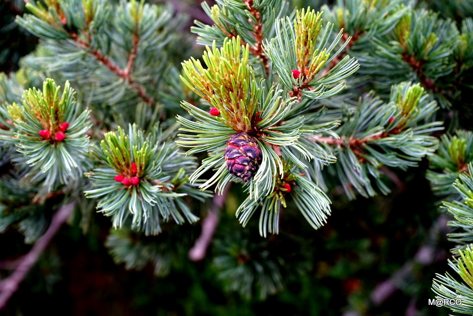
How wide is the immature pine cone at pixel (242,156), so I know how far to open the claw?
24 mm
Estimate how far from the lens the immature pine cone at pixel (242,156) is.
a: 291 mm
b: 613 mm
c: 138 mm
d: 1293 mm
a
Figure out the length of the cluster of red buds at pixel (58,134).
21 mm
